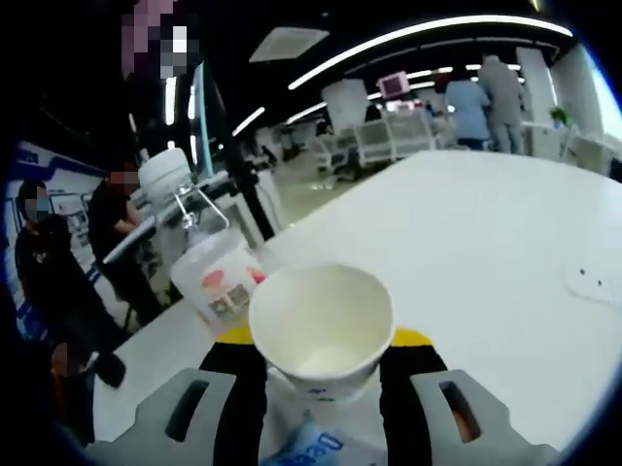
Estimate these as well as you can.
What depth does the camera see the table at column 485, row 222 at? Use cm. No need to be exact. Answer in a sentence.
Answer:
From the lens, the table at column 485, row 222 is about 22 cm away.
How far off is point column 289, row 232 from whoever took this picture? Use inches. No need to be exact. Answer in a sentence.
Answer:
From the lens, point column 289, row 232 is about 15 in away.
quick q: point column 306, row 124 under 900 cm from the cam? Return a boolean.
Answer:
True
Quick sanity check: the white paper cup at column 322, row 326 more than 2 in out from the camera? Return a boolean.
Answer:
True
